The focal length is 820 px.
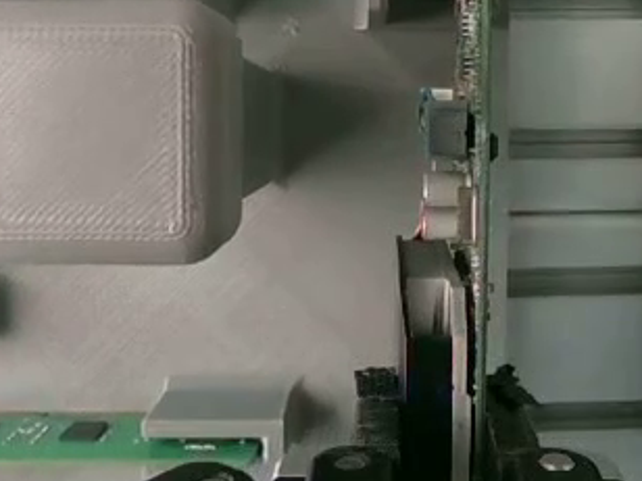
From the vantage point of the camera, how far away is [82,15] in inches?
3.44

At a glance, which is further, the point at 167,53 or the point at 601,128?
the point at 601,128

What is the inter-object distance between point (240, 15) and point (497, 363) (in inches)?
4.78

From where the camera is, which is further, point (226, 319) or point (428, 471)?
point (226, 319)

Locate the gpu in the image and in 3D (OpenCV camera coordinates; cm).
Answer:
[465,117], at (2.6, -2.2, 14.4)

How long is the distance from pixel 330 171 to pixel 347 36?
3.8cm

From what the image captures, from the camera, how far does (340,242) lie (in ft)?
0.761

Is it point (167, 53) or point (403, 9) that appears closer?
point (167, 53)

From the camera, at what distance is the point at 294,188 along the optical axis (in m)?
0.230

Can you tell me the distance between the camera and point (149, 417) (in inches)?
8.67

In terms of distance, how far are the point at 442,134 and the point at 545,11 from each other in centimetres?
9.9

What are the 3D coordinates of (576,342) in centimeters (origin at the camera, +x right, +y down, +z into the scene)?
(7.4, 2.9, 23.5)

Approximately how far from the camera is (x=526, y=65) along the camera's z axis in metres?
0.226

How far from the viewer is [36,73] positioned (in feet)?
0.290

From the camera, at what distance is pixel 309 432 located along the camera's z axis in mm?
240

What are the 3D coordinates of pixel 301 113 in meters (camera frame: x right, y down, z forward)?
(-0.005, -0.035, 0.227)

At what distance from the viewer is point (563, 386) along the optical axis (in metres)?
0.237

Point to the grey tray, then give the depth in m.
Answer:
(330,107), 0.227 m

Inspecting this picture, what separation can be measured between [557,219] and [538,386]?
1.91 inches
